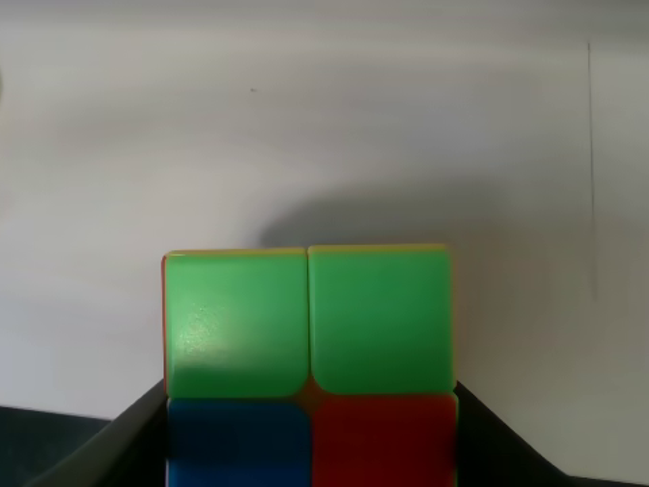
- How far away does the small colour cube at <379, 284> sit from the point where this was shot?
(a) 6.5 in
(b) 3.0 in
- (b) 3.0 in
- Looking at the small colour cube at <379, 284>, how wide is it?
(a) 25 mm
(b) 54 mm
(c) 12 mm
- (a) 25 mm
